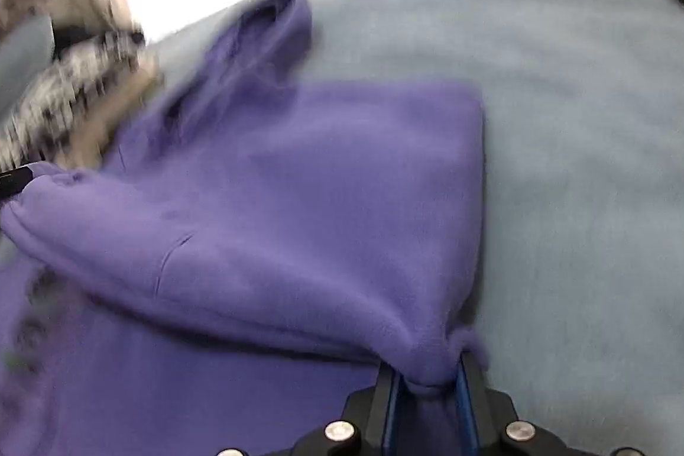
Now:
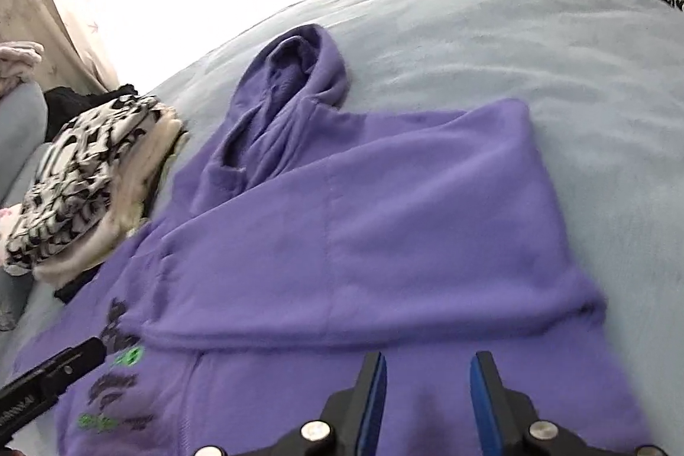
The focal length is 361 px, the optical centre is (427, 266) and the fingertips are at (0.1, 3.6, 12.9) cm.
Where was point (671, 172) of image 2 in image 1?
[640, 199]
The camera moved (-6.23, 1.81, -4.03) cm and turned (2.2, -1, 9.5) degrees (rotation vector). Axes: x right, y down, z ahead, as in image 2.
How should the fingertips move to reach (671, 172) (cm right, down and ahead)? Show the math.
In image 1: (640, 199)
Lens distortion: too large to triangulate
Depth by eye ≈ 20.8 cm
Right of the camera ≈ 17.3 cm
Down from the camera ≈ -6.6 cm
Offset = (right, down, depth) − fingertips = (17.3, -6.6, 20.8) − (0.1, 3.6, 12.9) = (17.2, -10.2, 7.9) cm
Between the fingers? no
